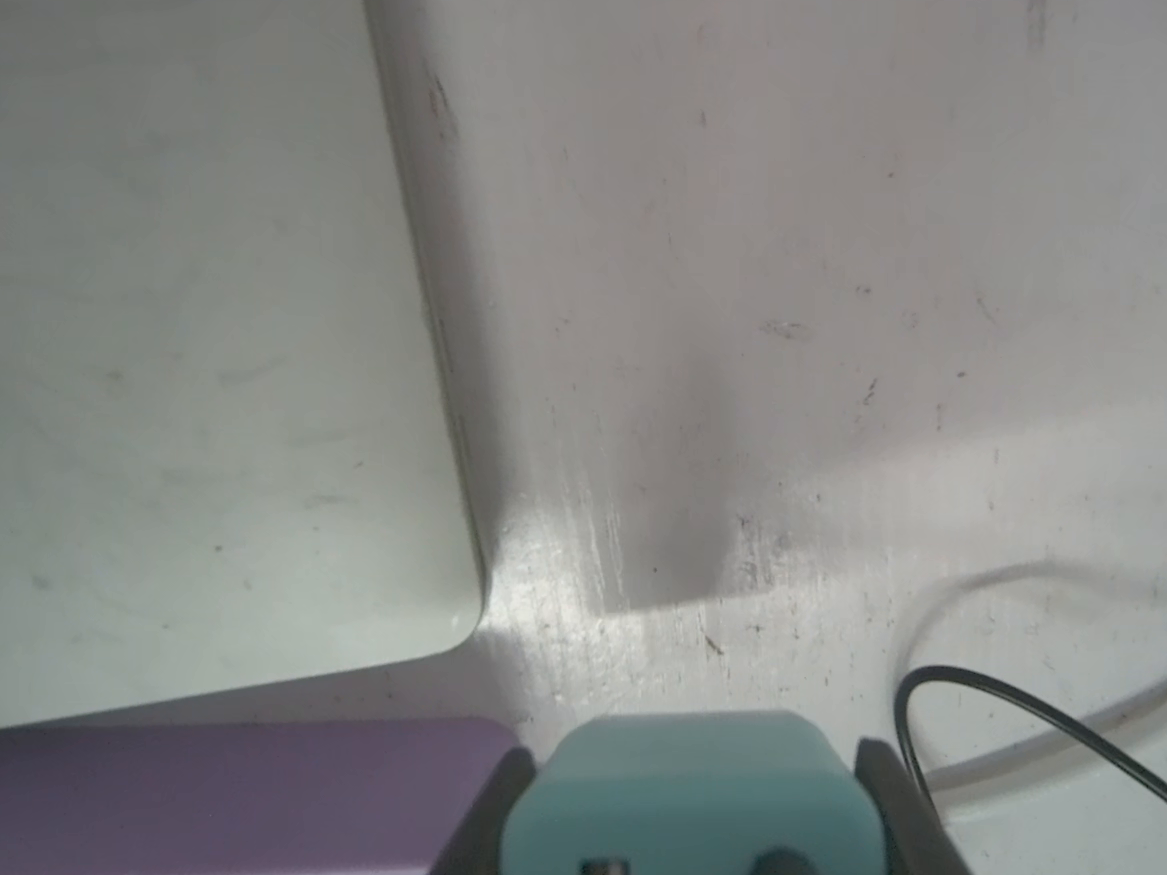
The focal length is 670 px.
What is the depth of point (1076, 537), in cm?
14.6
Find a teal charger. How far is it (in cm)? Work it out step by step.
Location: (664, 799)
Opposite edges: (501, 844), (885, 844)
Size in pixels = 885 - 501 = 384 px
True size ≈ 4.0 cm
Depth = focal length * true size / size in pixels = 670 * 4.0 / 384 = 7.0 cm
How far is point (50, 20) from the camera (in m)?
0.09
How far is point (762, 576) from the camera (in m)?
0.14
